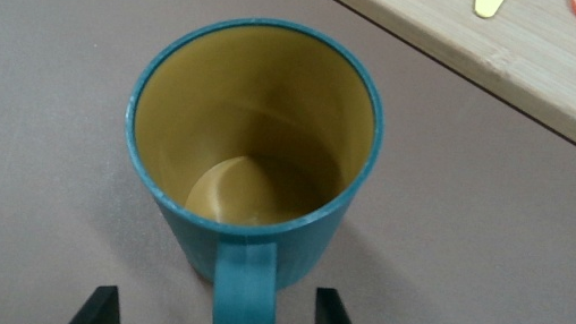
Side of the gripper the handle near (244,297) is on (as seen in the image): right
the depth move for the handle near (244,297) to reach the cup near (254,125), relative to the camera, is farther
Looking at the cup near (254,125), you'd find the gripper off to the left in this shot.
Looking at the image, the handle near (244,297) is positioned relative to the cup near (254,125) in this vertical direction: down.
